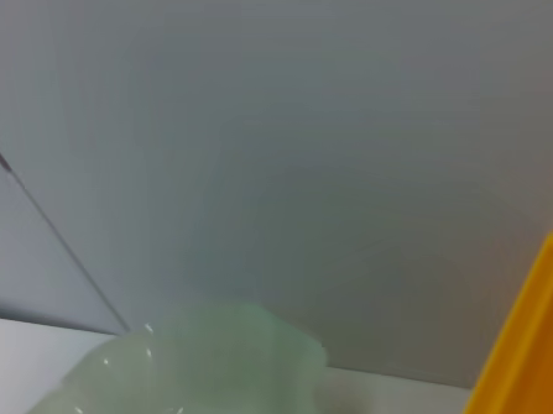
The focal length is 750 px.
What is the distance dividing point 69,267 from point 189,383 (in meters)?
0.144

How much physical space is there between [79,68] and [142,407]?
0.724 feet

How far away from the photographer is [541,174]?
30.1 centimetres

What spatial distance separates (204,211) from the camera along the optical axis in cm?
43.5

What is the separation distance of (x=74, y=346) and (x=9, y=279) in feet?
0.289

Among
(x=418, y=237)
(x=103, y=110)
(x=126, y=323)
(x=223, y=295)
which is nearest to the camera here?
(x=418, y=237)

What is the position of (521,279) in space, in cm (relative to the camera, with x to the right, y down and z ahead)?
(11.5, 3.4, 34.6)

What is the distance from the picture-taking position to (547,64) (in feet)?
0.882

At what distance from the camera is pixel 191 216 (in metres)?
0.446

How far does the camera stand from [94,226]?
51.1 centimetres

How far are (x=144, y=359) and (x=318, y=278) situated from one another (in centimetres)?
14.2

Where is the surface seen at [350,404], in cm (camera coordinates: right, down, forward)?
(4.5, 12.0, 45.1)

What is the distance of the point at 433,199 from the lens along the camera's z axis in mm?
340

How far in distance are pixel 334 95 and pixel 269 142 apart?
2.07 inches

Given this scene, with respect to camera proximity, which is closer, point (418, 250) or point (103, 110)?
point (418, 250)

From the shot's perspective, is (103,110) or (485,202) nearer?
(485,202)

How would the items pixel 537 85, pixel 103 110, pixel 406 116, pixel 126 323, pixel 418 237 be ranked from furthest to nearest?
pixel 126 323 → pixel 103 110 → pixel 418 237 → pixel 406 116 → pixel 537 85

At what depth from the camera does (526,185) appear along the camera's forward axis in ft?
1.013

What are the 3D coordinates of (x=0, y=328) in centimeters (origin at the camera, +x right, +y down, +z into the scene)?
(-24.2, 10.7, 68.5)

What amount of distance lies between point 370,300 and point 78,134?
0.637ft

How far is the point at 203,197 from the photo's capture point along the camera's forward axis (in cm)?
42.6

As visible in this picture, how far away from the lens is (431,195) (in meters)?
0.339

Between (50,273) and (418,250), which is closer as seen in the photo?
(418,250)
